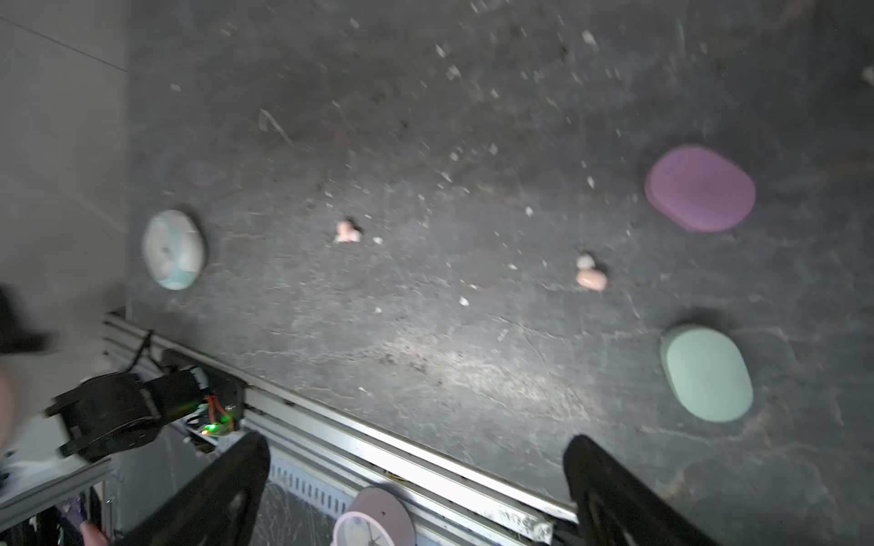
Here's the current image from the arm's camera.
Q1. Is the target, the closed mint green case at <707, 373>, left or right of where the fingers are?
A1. Right.

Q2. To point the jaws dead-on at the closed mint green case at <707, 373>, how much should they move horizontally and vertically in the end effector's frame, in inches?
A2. Right 7.7 inches; down 2.4 inches.

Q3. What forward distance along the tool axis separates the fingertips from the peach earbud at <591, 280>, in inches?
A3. 5.9 inches.

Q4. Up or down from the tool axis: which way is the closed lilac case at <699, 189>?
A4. Up.

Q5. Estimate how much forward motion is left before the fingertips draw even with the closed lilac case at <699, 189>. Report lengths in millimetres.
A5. 139 millimetres.

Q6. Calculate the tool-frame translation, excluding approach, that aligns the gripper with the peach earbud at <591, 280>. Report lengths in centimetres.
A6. Right 14.0 centimetres; down 2.6 centimetres.

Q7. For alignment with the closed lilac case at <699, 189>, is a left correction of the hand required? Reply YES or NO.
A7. NO.

